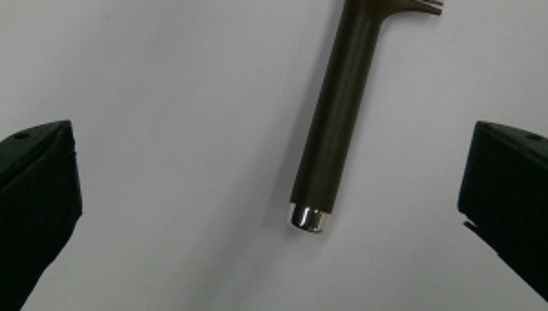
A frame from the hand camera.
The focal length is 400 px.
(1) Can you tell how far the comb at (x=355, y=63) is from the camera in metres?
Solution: 0.18
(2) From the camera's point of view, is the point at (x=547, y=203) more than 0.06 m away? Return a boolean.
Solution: true
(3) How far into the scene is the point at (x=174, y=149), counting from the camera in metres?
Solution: 0.19
